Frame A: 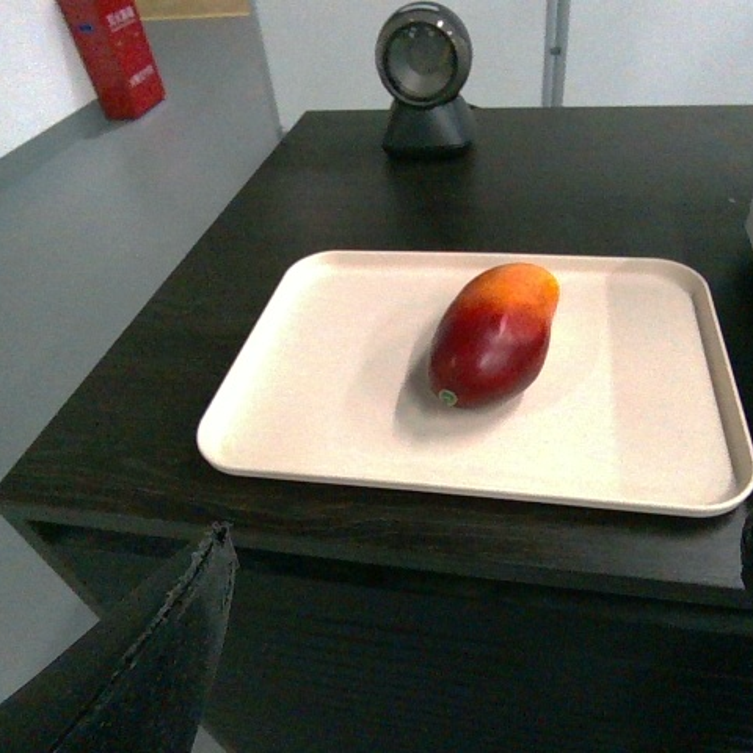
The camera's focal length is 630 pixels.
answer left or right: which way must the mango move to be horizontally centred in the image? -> left
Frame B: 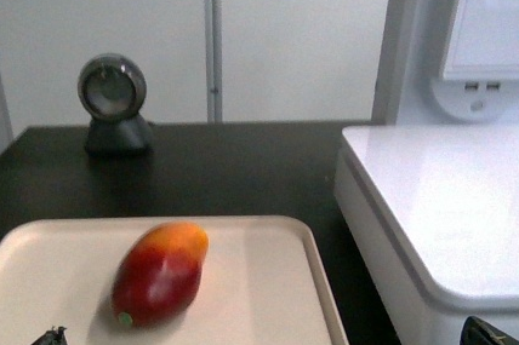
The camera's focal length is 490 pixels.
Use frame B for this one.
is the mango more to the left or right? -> left
